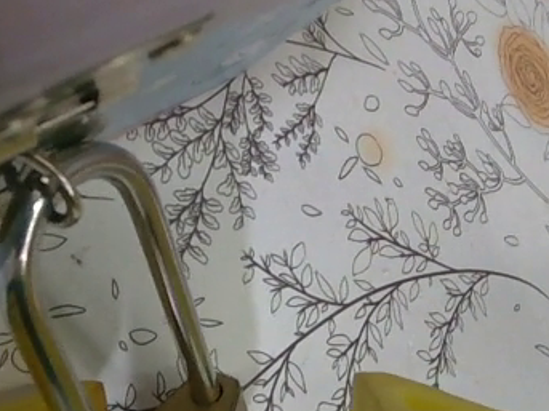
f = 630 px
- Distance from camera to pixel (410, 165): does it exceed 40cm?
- Nope.
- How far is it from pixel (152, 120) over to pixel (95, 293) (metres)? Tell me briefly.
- The direct distance between pixel (152, 120) and pixel (95, 293) works out to 0.036m.
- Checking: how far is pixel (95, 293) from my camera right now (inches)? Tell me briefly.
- From the viewpoint of this photo, pixel (95, 293) is 4.2in away.
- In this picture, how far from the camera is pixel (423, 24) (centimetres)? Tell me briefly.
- In camera coordinates, pixel (423, 24) has a depth of 19.0cm.
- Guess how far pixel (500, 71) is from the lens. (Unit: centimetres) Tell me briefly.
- Seen from the camera, pixel (500, 71) lies at a depth of 21.1cm.
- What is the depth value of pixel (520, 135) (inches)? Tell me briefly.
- The camera sees pixel (520, 135) at a depth of 8.2in.
